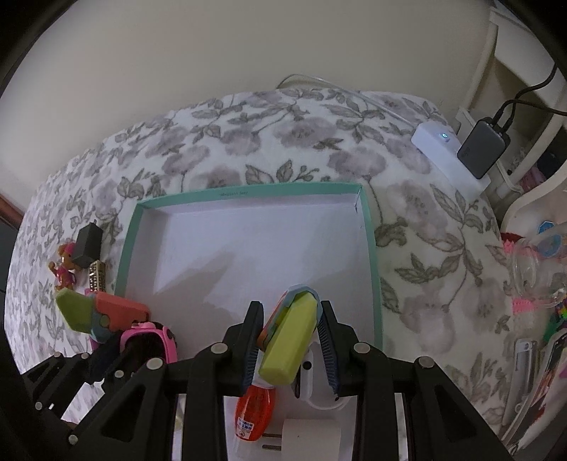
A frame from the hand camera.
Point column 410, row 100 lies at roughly 26.6 cm from the camera.
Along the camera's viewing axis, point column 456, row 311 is 15.5 cm out.
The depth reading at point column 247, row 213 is 20.4 cm.
